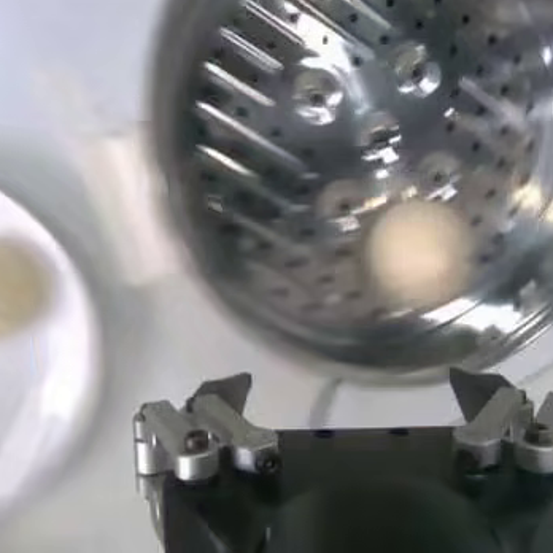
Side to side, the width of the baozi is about 0.071 meters.
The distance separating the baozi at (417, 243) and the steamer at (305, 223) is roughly 0.076 meters.
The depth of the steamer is 0.358 meters.
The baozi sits 0.347 meters from the camera.
